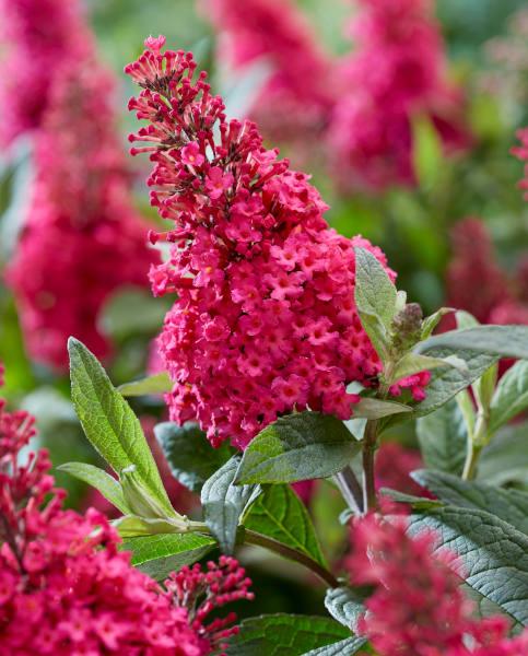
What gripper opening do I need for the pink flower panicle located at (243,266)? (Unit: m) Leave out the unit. 0.066
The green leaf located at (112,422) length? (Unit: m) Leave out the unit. 0.063
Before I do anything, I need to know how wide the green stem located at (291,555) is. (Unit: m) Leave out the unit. 0.004
